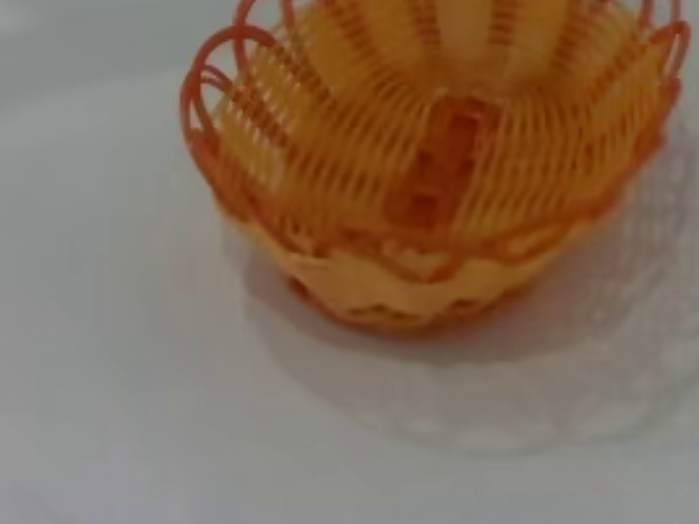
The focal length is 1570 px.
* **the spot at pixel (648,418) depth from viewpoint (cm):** 37
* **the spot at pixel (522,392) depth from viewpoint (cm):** 38
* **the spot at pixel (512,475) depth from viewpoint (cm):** 36
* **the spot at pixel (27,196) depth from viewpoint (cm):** 44
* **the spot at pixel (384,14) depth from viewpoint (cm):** 46
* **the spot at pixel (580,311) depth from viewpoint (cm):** 40
